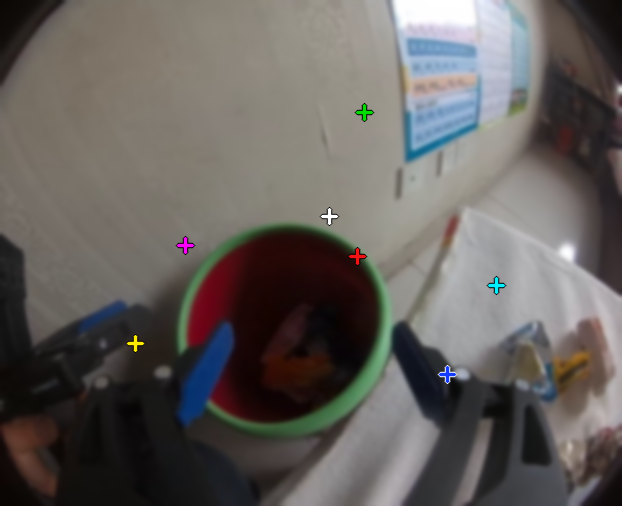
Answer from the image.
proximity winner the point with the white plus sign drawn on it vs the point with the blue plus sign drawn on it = The point with the blue plus sign drawn on it
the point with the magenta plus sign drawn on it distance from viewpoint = 32.8 centimetres
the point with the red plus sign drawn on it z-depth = 25.7 centimetres
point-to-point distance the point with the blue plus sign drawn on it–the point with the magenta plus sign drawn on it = 36.1 centimetres
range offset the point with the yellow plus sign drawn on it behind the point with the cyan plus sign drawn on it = 15.5 centimetres
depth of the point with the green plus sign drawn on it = 34.4 centimetres
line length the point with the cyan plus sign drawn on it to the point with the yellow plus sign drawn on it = 61.8 centimetres
